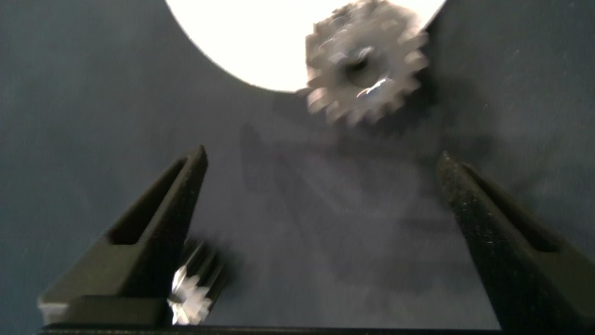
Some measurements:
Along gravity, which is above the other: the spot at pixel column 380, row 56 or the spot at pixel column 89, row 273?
The spot at pixel column 89, row 273.
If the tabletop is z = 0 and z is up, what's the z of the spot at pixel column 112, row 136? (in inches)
0.0 inches.
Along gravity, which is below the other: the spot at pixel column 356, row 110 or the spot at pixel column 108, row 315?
The spot at pixel column 356, row 110.
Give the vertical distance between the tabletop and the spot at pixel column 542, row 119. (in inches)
0.0 inches.
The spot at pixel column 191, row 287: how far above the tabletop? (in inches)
1.2 inches.
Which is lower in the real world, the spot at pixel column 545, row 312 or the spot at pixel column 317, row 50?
The spot at pixel column 317, row 50.
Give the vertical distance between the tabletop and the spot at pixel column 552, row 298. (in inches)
4.1 inches.
